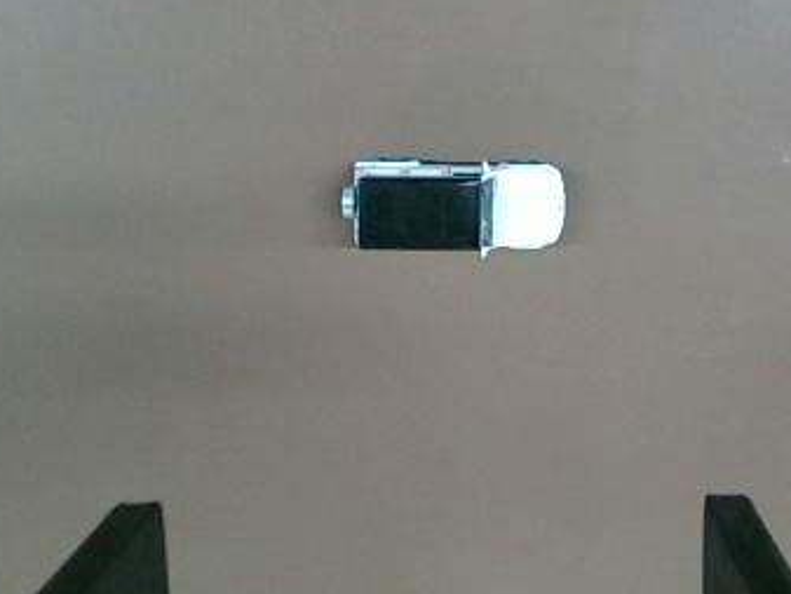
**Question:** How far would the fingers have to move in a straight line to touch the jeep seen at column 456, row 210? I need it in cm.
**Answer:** 36 centimeters

